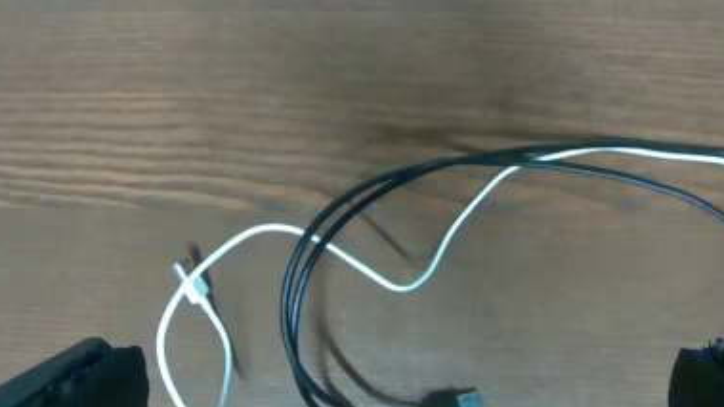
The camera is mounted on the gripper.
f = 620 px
The scene depth at the spot at column 558, row 151 is 0.384 meters.
The distance separating the spot at column 558, row 151 and the spot at column 149, row 50 is roughly 0.285 meters.
The camera is separated from the spot at column 530, row 272 by 0.369 meters.
Seen from the camera, of the spot at column 149, row 50 and the spot at column 652, row 392 the further one is the spot at column 149, row 50.
Judging by eye, the spot at column 39, row 308 is 0.399 meters from the camera.
The spot at column 560, row 289 sits 0.364 meters from the camera.
As the crow flies, the spot at column 39, row 308 to the spot at column 652, row 392 is 0.366 meters.
